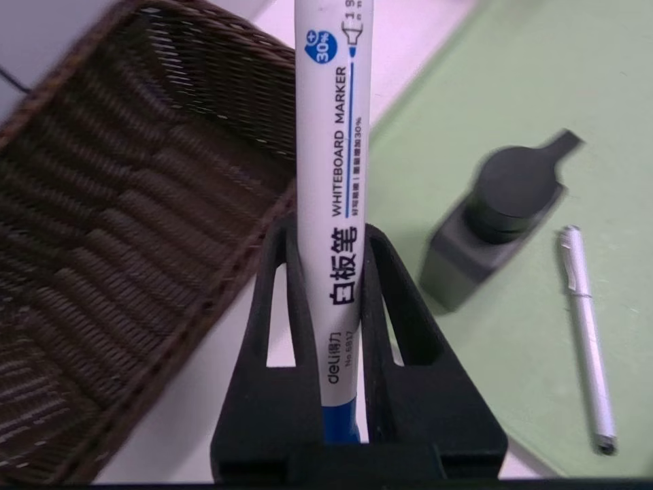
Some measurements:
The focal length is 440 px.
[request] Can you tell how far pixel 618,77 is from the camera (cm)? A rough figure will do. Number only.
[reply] 34
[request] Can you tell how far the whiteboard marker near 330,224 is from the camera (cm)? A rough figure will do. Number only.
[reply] 15
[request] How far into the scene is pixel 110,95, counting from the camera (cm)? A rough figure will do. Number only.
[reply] 31
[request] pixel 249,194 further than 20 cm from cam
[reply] Yes.
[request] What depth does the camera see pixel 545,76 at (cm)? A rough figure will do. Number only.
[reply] 34
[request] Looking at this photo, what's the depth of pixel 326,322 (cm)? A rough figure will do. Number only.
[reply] 16
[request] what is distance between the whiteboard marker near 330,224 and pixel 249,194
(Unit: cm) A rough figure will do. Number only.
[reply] 20
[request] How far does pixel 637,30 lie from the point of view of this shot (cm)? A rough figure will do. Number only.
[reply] 35
